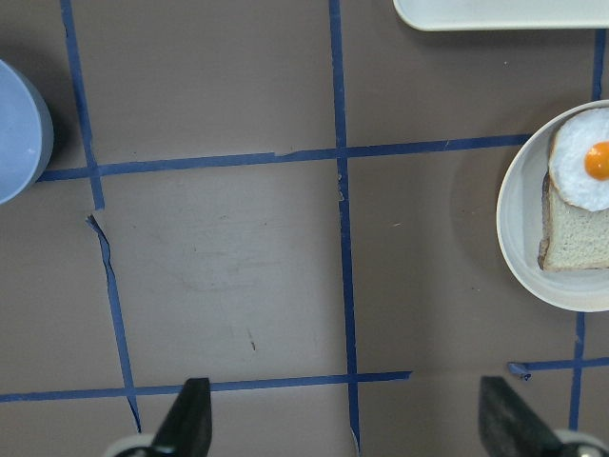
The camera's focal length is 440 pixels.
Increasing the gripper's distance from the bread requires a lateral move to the left.
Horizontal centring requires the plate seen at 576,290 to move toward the left.
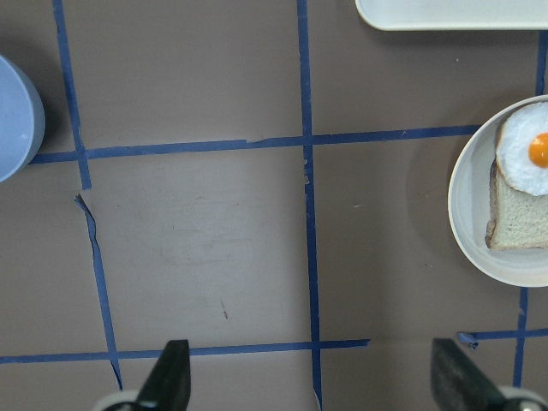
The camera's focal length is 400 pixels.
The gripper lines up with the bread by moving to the right.
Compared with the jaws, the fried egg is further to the right in the image.
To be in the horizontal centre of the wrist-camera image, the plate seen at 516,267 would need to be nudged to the left.
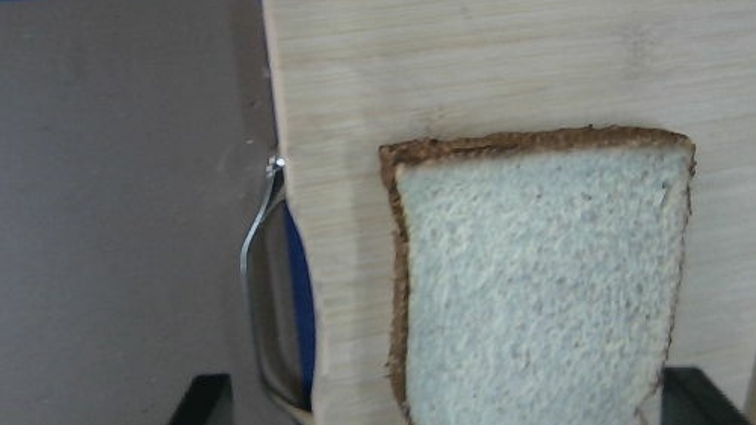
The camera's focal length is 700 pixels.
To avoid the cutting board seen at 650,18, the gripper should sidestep left.
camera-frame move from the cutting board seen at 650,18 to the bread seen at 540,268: 3.8 cm to the left, 8.6 cm down and 0.2 cm back
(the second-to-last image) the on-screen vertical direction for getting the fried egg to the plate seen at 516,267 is down
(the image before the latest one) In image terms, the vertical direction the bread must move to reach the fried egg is up.
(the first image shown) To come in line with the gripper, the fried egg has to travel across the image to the left.
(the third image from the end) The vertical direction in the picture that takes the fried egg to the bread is down.
